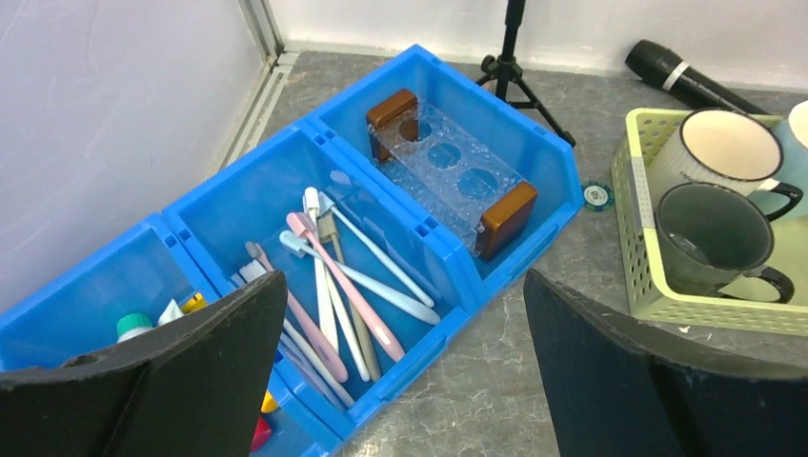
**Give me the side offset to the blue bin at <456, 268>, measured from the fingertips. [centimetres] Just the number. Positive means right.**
3.9

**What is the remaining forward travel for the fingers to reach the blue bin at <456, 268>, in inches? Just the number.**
4.0

